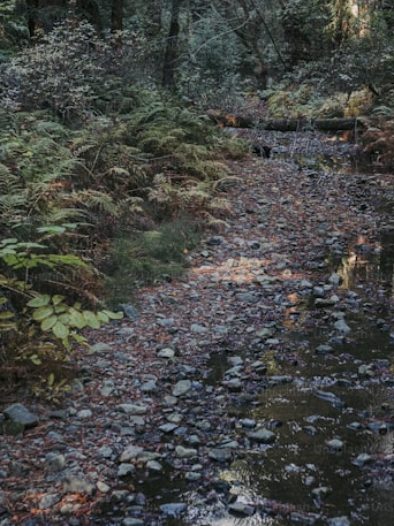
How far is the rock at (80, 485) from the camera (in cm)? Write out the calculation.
Endpoints: (61, 482), (95, 486)
Actual span ~ 22.8 cm
Span in the image = sqrt((95 - 61)**2 + (486 - 482)**2) = 34 px
Focal length ~ 710 px
Depth = focal length * actual span / span in the image = 710 * 22.8 / 34 = 476.1 cm
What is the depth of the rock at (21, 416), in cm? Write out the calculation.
Endpoints: (5, 408), (38, 423)
Actual span ~ 27.8 cm
Span in the image = sqrt((38 - 5)**2 + (423 - 408)**2) = 36 px
Depth = focal length * actual span / span in the image = 710 * 27.8 / 36 = 548.3 cm
